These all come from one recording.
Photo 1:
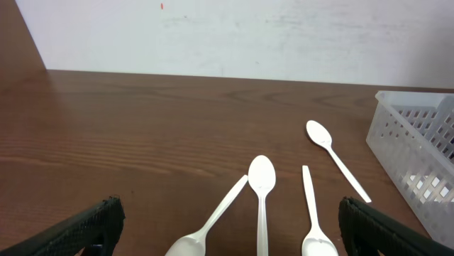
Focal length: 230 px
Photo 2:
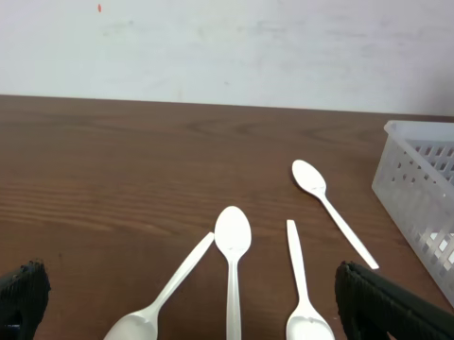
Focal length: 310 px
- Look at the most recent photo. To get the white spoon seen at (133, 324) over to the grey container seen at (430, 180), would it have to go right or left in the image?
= right
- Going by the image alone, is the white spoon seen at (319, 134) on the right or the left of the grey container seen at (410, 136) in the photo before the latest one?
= left
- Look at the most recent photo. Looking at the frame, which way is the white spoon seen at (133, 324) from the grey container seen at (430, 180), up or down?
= down
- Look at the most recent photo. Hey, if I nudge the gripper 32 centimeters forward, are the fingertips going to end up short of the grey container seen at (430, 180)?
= no
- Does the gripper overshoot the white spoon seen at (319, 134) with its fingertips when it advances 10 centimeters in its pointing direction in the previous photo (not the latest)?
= no
